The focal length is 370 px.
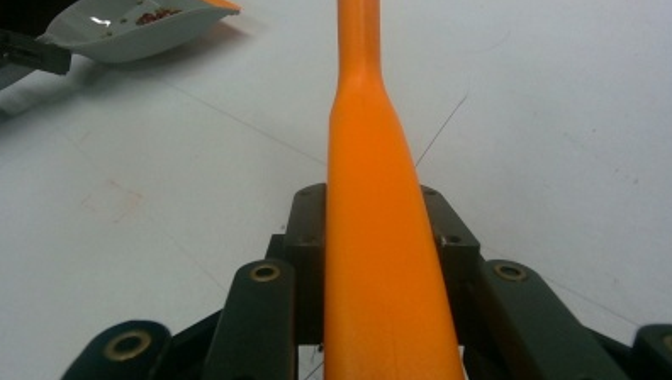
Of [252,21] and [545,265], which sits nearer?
[545,265]

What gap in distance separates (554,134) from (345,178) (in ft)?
0.555

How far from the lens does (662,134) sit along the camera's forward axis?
193mm

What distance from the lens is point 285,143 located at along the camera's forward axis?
0.809 feet

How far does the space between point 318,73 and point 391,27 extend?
0.257 feet

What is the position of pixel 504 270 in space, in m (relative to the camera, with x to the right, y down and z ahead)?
(0.034, 0.016, 0.073)

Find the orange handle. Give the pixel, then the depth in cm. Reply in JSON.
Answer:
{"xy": [380, 245], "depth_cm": 7.7}

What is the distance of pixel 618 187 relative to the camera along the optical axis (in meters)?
0.179

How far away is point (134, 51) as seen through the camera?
1.093 ft

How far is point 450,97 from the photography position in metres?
0.243

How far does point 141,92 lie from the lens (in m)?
0.327

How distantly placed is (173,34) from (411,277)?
1.141 ft

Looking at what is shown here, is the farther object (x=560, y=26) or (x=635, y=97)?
(x=560, y=26)

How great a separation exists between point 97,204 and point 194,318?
0.125 m

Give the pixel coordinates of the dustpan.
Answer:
(133, 27)

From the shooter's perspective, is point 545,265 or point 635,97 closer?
point 545,265

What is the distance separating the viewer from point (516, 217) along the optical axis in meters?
0.180

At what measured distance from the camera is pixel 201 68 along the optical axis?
331mm

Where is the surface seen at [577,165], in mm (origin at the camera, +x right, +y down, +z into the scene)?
(125, -13, 191)
